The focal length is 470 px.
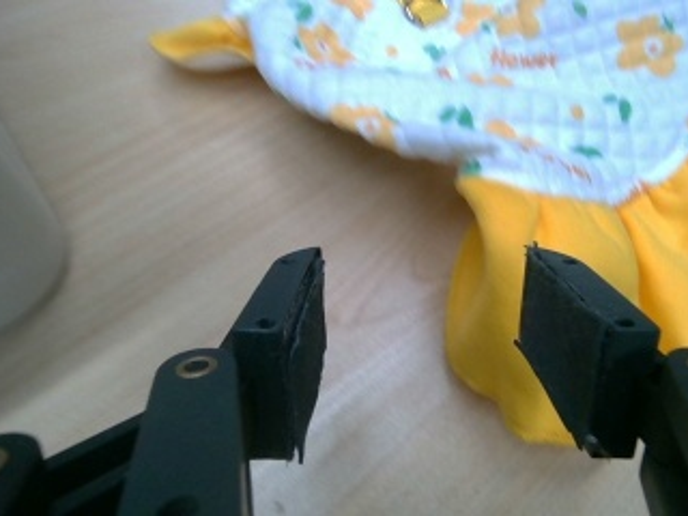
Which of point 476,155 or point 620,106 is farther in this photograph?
point 620,106

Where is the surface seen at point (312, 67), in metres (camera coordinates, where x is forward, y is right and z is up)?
(0.189, -0.012, 0.077)

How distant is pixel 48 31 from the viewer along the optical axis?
0.268 m

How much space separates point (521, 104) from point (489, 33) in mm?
59

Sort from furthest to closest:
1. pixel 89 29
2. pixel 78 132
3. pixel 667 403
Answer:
pixel 89 29, pixel 78 132, pixel 667 403

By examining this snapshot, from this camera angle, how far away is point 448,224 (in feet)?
0.614

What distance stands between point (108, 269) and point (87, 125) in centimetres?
8.5

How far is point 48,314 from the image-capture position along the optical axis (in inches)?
6.85

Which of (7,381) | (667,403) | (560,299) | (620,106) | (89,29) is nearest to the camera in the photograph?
(667,403)

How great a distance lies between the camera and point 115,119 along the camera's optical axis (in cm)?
22.7

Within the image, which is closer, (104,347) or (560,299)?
(560,299)

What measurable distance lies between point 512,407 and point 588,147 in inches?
4.23

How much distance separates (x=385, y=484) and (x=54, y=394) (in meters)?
0.111

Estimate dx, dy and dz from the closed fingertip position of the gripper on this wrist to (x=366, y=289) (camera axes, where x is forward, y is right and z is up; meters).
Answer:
(0.061, -0.009, -0.004)

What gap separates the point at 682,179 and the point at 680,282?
0.048 meters

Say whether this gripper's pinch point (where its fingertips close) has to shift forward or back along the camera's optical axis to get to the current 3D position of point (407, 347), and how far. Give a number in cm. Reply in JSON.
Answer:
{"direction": "forward", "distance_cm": 4.8}

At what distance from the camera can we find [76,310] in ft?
0.572

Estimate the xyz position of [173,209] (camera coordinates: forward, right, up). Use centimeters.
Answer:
(19.7, -7.0, 2.0)

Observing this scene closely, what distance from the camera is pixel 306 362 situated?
3.36 inches

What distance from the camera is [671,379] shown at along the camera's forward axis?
0.060 metres

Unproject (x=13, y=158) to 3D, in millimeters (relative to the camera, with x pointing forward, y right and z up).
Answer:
(184, -124, 38)

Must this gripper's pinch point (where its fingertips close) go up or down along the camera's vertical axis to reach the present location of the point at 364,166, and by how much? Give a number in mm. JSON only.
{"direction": "up", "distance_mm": 48}

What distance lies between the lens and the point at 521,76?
200 mm

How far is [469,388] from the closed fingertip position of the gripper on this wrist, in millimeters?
59

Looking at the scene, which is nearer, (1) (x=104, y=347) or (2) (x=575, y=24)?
(1) (x=104, y=347)

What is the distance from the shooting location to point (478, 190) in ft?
0.500

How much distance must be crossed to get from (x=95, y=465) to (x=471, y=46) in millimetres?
219
